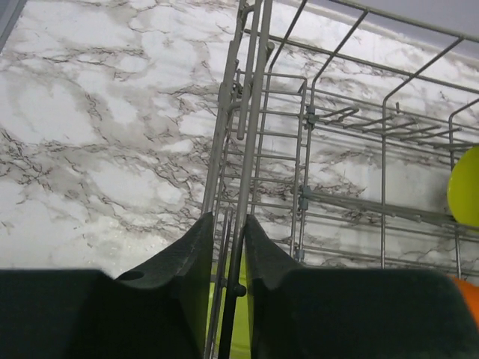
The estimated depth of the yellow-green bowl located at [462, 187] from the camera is 38 cm.
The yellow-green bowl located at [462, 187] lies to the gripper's right.
